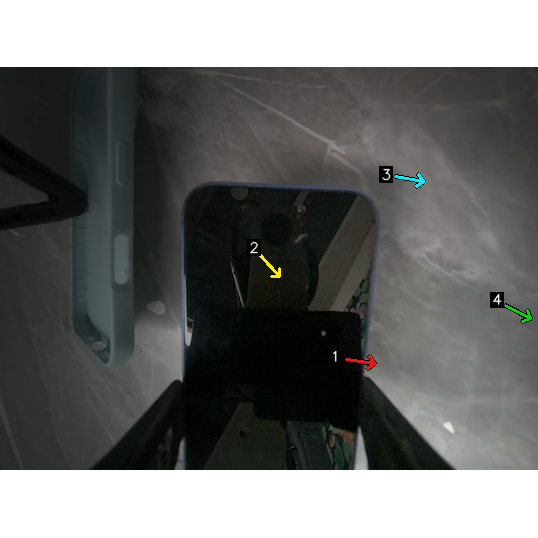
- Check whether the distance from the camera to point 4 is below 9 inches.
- yes
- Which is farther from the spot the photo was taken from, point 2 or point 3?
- point 3
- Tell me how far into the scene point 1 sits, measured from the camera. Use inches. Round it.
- ~5 inches
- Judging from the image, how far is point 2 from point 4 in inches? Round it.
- ~5 inches
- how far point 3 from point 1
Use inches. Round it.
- ~4 inches
